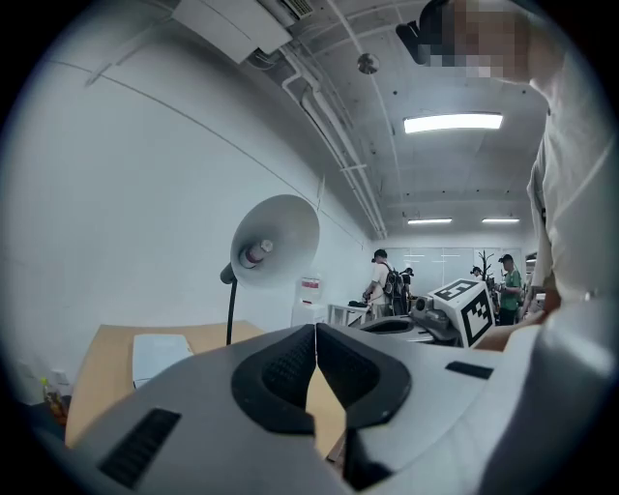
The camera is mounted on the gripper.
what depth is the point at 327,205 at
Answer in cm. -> The point at 327,205 sits about 233.2 cm away.
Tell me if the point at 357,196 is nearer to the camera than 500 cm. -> yep
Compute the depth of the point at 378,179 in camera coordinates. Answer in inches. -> About 137.3 in.
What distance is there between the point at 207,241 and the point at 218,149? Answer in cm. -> Straight line: 70.8 cm.
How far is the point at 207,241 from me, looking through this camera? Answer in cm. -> Close to 87.3 cm.
